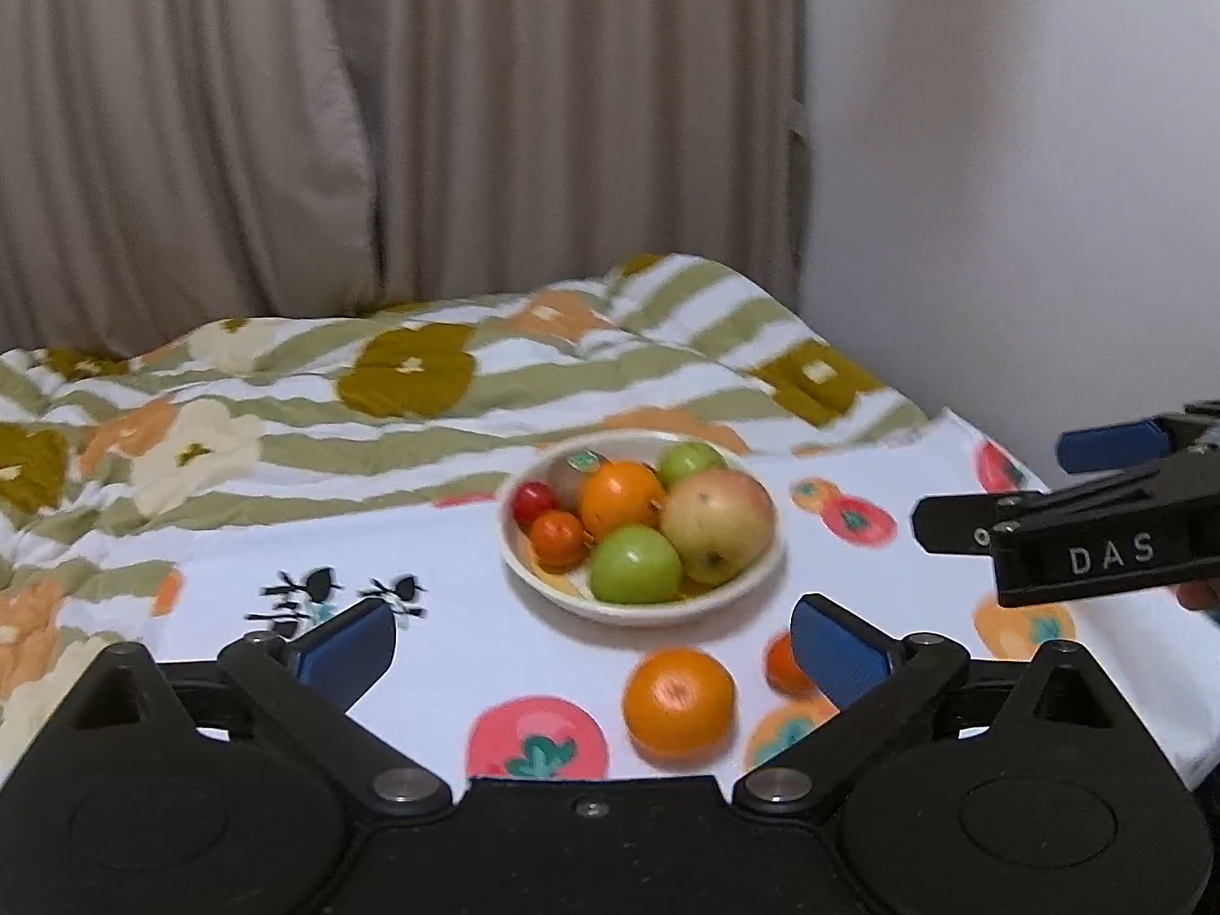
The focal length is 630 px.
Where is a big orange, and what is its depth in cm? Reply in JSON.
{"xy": [623, 493], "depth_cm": 40.1}
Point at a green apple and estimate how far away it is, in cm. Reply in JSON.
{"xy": [636, 565], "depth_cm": 35.8}
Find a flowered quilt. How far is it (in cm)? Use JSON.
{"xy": [82, 477], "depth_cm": 81.5}
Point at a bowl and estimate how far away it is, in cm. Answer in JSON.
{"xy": [688, 611], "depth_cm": 34.5}
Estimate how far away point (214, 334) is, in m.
1.199
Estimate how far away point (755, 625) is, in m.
0.376
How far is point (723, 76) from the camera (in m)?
1.253
